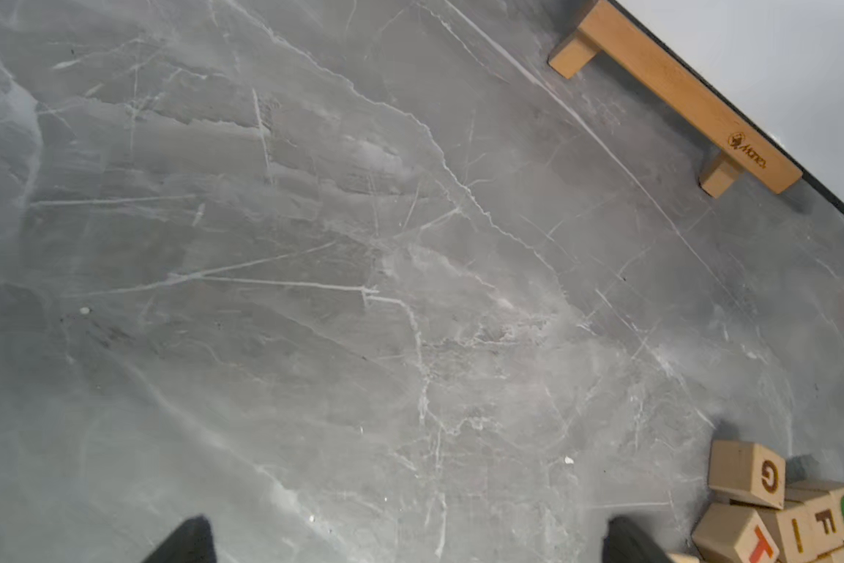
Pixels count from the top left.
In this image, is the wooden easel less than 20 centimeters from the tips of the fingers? No
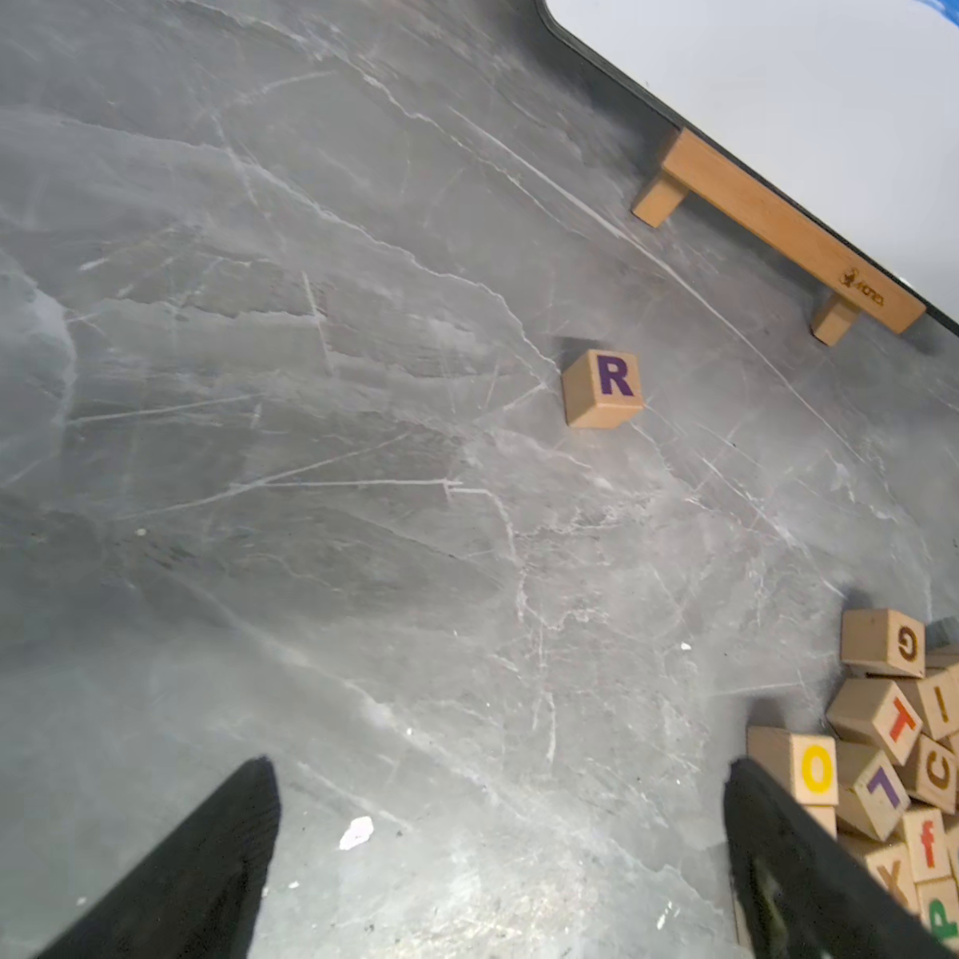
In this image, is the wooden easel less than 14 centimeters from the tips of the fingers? No
